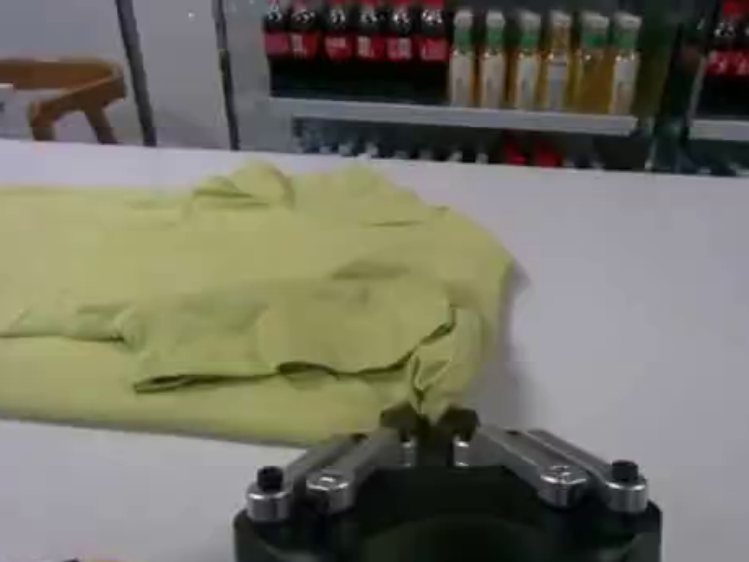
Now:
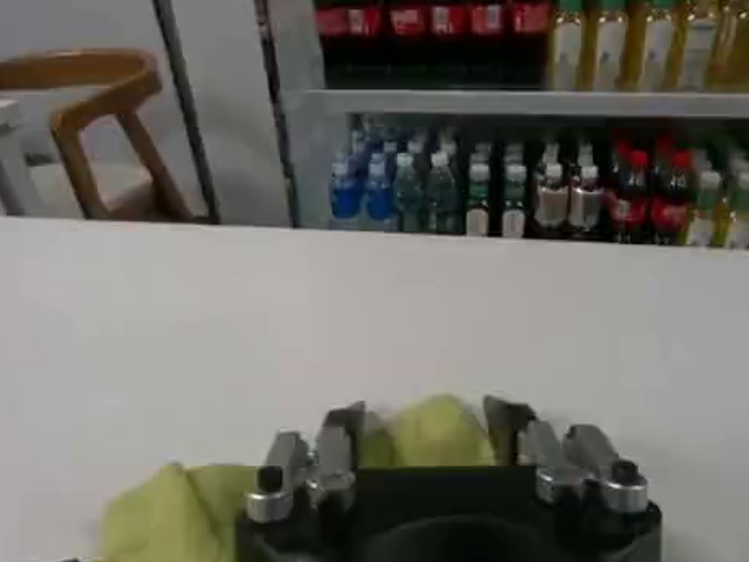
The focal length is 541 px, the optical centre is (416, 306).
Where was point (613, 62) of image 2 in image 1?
[496, 87]
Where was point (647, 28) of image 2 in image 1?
[519, 62]
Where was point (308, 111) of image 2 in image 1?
[257, 114]
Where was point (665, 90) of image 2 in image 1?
[535, 110]
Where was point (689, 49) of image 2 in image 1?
[551, 80]
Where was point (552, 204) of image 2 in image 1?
hidden
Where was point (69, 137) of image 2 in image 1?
[45, 125]
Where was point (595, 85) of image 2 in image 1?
[483, 103]
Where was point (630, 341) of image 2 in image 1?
[422, 192]
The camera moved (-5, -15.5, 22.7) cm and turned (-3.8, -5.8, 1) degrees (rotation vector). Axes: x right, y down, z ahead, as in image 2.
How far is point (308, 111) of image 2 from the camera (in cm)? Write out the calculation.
Same point in image 1: (257, 114)
Lens distortion: small
With the camera's turn undone = (257, 114) rotated by (3.8, 5.8, -1) degrees = (308, 80)
Parallax in y = 80 - 111 = -31 px
Pixels from centre = 80 - 306 = -226 px
Depth = (focal length * move down - pixels from centre * move ahead) / parallax = (541 * (-15.5) - (-226) * 22.7) / (-31) = (-8385.5 - (-5130.2)) / (-31) = -3255.3 / (-31) = 105.0 cm
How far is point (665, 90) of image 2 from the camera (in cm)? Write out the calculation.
Same point in image 1: (535, 110)
Lens distortion: small
With the camera's turn undone = (535, 110) rotated by (3.8, 5.8, -1) degrees = (594, 59)
Parallax in x = 594 - 665 = -71 px
Pixels from centre = 594 - 416 = 178 px
Depth = (focal length * move right - pixels from centre * move ahead) / parallax = (541 * (-5) - 178 * 22.7) / (-71) = (-2705 - 4040.6) / (-71) = -6745.6 / (-71) = 95.0 cm
